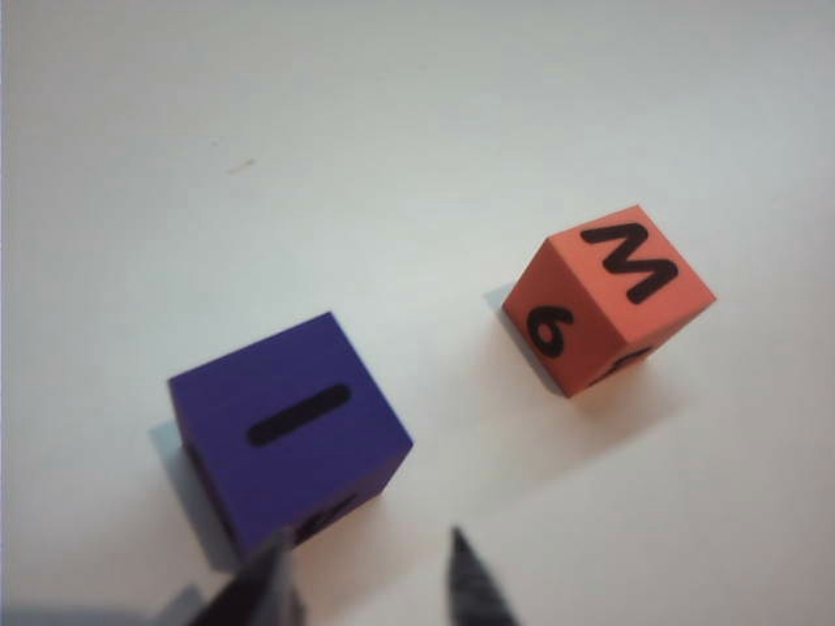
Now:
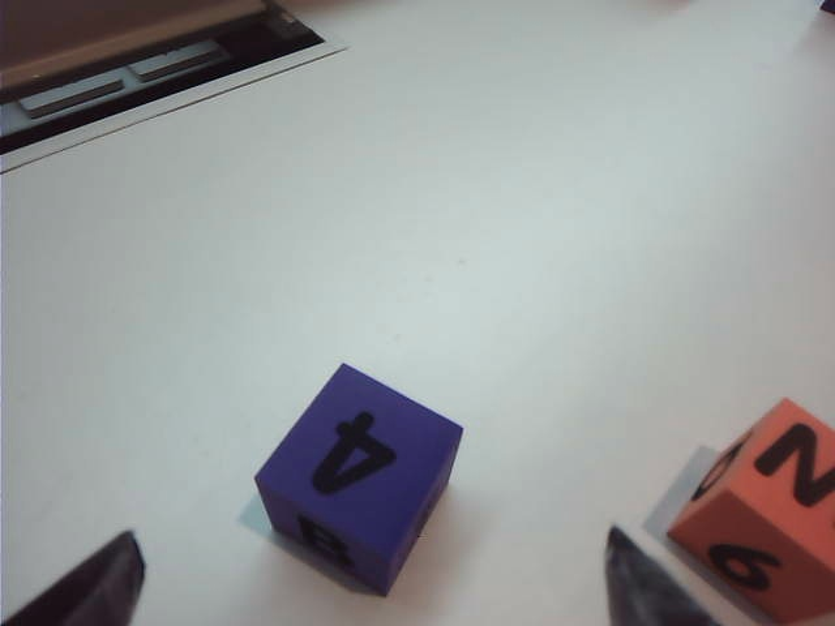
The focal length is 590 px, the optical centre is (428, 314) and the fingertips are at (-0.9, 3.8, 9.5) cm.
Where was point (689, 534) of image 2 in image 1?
[517, 304]
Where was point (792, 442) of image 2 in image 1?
[622, 231]
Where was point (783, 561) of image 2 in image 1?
[575, 315]
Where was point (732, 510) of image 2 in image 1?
[547, 264]
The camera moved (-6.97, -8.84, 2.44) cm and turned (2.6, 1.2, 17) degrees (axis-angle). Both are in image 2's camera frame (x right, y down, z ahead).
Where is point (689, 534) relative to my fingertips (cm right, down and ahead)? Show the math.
Same point in image 1: (517, 304)
Lens distortion: small
With the camera's turn undone = (517, 304) rotated by (-2.6, -1.2, -17) degrees = (502, 307)
Shift in y = 307 - 534 = -227 px
Pixels from centre = 307 - 314 = -7 px
Depth = (focal length * move down - pixels from centre * move ahead) / shift = (590 * (-8.84) - (-7) * 2.44) / (-227) = (-5215.6 - (-17.08)) / (-227) = -5198.52 / (-227) = 22.9 cm
Right of the camera ~ 10.0 cm
Down from the camera ~ 8.4 cm
From the fingertips = (right, down, depth) - fingertips = (10.0, 8.4, 22.9) - (-0.9, 3.8, 9.5) = (10.9, 4.6, 13.4) cm
Between the fingers? no
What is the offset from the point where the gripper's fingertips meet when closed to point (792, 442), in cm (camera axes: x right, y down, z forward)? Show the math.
Same point in image 1: (622, 231)
Lens distortion: small
With the camera's turn undone = (622, 231) rotated by (-2.6, -1.2, -17) degrees = (579, 208)
Shift in y = 208 - 442 = -234 px
Pixels from centre = 208 - 314 = -106 px
Depth = (focal length * move down - pixels from centre * move ahead) / shift = (590 * (-8.84) - (-106) * 2.44) / (-234) = (-5215.6 - (-258.64)) / (-234) = -4956.96 / (-234) = 21.2 cm
Right of the camera = (x - centre x) * depth / focal length = (792 - 428) * 21.2 / 590 = 13.1 cm
Down from the camera = (y - centre y) * depth / focal length = (442 - 314) * 21.2 / 590 = 4.6 cm
From the fingertips = (right, down, depth) - fingertips = (13.1, 4.6, 21.2) - (-0.9, 3.8, 9.5) = (14.0, 0.8, 11.7) cm
Between the fingers? no
